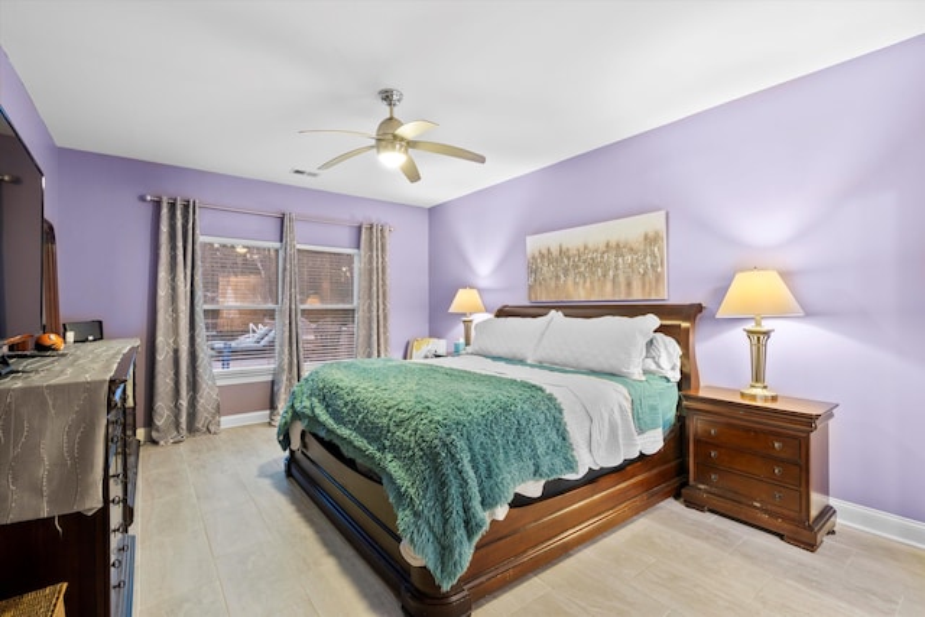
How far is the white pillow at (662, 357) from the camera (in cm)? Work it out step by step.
Opposite edges: (662, 333), (662, 377)
True span ≈ 30.2 cm
Span in the image = 377 - 333 = 44 px
Focal length ≈ 440 px
Depth = focal length * true span / span in the image = 440 * 30.2 / 44 = 302.0 cm
